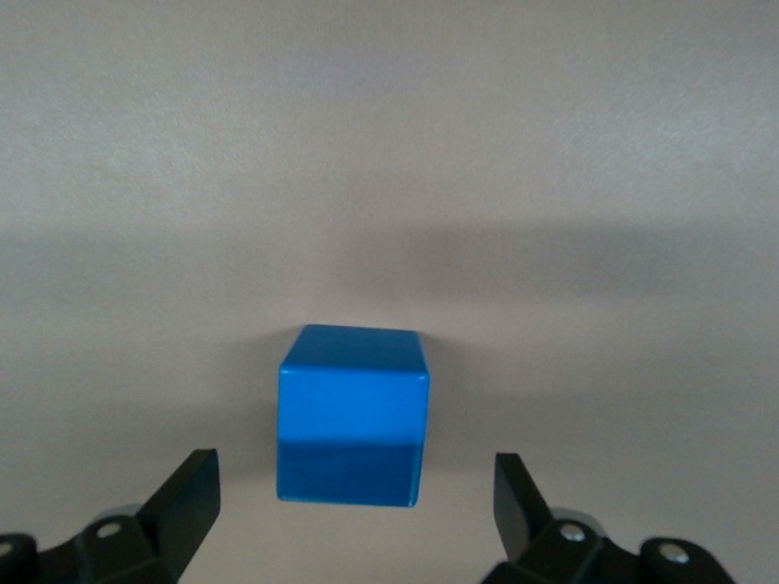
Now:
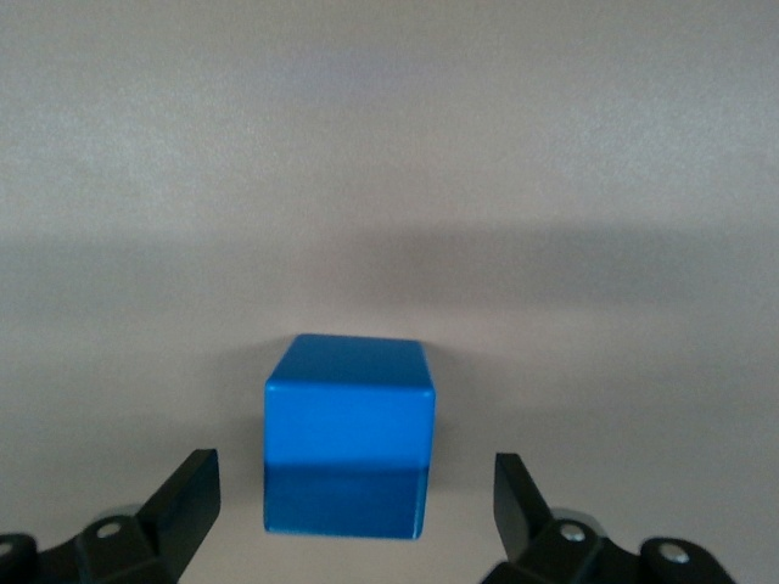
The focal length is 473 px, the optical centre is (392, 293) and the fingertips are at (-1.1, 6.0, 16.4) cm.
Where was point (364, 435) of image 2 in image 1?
[366, 414]
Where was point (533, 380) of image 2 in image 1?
[520, 367]
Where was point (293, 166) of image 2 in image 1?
[302, 171]
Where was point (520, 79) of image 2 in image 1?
[509, 94]
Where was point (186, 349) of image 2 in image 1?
[204, 338]
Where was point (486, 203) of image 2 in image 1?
[477, 206]
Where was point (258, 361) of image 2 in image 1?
[269, 350]
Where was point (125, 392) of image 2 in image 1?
[147, 377]
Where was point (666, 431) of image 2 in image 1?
[643, 415]
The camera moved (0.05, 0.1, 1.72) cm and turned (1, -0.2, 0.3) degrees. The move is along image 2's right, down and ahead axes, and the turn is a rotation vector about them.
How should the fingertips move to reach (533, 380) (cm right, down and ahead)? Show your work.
Same point in image 1: (520, 367)
Lens distortion: small, but the parallax is too slight for a reliable depth
Depth by eye ~ 18.3 cm
Right of the camera = (x - centre x) * depth / focal length = (533 - 392) * 18.3 / 473 = 5.5 cm
Down from the camera = (y - centre y) * depth / focal length = (380 - 293) * 18.3 / 473 = 3.4 cm
Offset = (right, down, depth) - fingertips = (5.5, 3.4, 18.3) - (-1.1, 6.0, 16.4) = (6.6, -2.6, 1.9) cm
Between the fingers? no
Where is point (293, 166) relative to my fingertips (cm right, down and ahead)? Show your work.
Same point in image 1: (302, 171)
Lens distortion: small
Corrected for the turn = (302, 171) rotated by (-1, 0.2, -0.3) degrees = (303, 180)
Shift in y = 180 - 166 = 14 px
Pixels from centre = 180 - 293 = -113 px
Depth = (focal length * move down - pixels from centre * move ahead) / shift = (473 * 0.1 - (-113) * 1.72) / 14 = (47.3 - (-194.36)) / 14 = 241.66 / 14 = 17.3 cm
Right of the camera = (x - centre x) * depth / focal length = (293 - 392) * 17.3 / 473 = -3.6 cm
Down from the camera = (y - centre y) * depth / focal length = (166 - 293) * 17.3 / 473 = -4.6 cm
Offset = (right, down, depth) - fingertips = (-3.6, -4.6, 17.3) - (-1.1, 6.0, 16.4) = (-2.5, -10.6, 0.9) cm
Between the fingers? no
